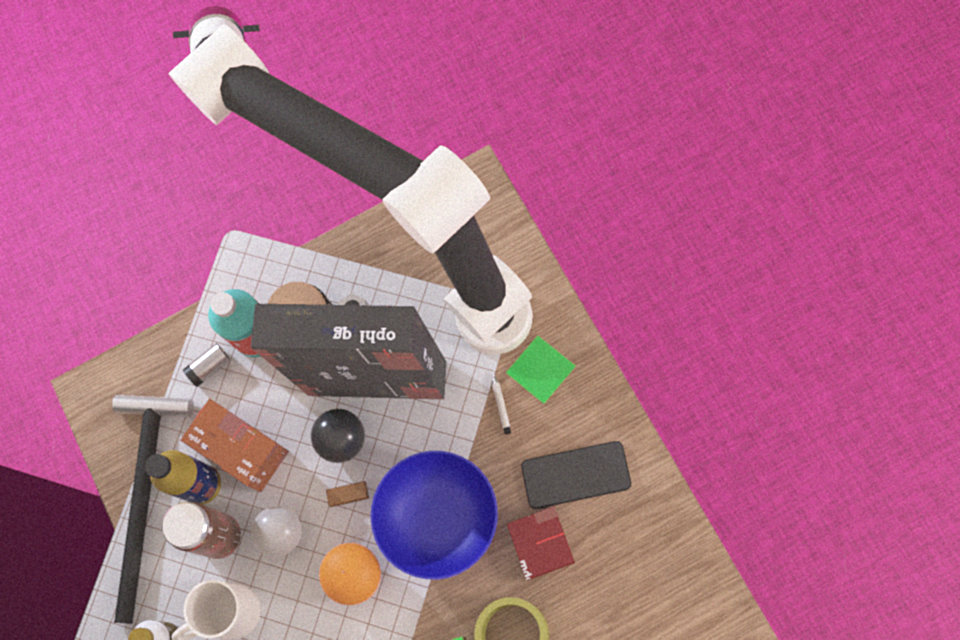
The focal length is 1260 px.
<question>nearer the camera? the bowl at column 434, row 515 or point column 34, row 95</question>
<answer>The bowl at column 434, row 515.</answer>
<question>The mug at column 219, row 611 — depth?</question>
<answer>Around 5.6 ft.</answer>
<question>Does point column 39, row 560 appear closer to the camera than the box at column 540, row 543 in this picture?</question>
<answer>No.</answer>
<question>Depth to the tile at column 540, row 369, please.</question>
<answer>Around 5.8 ft.</answer>
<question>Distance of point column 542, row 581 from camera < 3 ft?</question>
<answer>No.</answer>
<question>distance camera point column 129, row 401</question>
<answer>Around 5.9 ft.</answer>
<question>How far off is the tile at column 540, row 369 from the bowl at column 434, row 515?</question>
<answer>Around 0.8 ft.</answer>
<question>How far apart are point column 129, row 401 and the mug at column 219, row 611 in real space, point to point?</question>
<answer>Around 1.1 ft.</answer>
